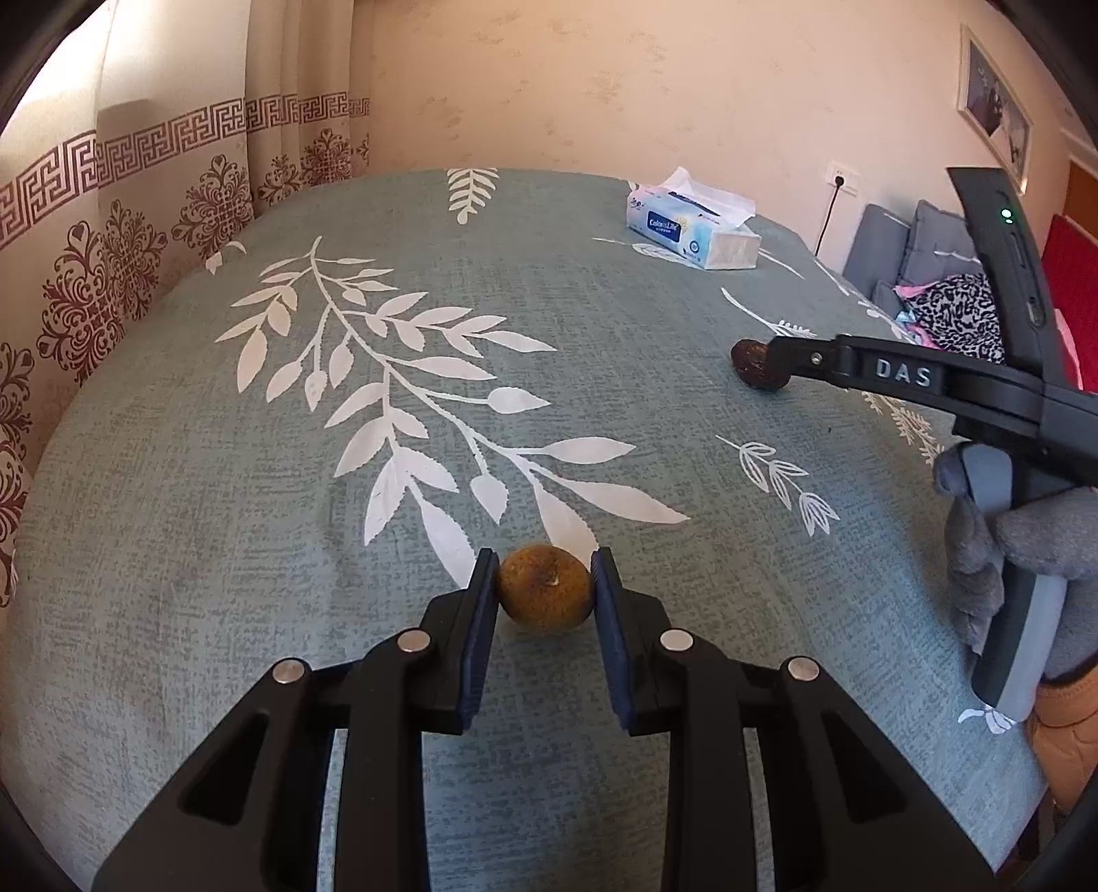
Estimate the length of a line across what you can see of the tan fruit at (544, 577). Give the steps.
True size ≈ 2.4 cm
Edge pixels: (544, 543), (544, 632)
Size in the image = 632 - 543 = 89 px
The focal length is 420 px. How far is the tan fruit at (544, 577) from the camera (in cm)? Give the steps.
Distance from the camera = focal length * true size / size in the image = 420 * 2.4 / 89 = 11.3 cm
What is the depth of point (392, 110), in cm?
76.3
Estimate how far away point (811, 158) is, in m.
0.947
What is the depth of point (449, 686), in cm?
6.8
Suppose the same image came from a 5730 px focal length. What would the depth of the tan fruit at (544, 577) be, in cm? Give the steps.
Distance from the camera = focal length * true size / size in the image = 5730 * 2.4 / 89 = 154.5 cm
